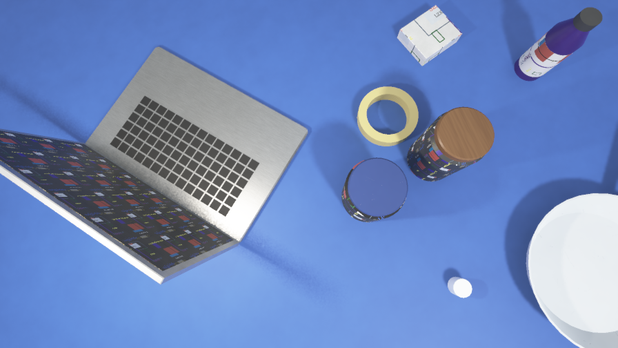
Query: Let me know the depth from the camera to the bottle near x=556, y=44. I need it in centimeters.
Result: About 47.9 centimetres
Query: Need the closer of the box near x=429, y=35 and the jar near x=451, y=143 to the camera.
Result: The jar
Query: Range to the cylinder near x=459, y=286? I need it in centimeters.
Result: About 48.8 centimetres
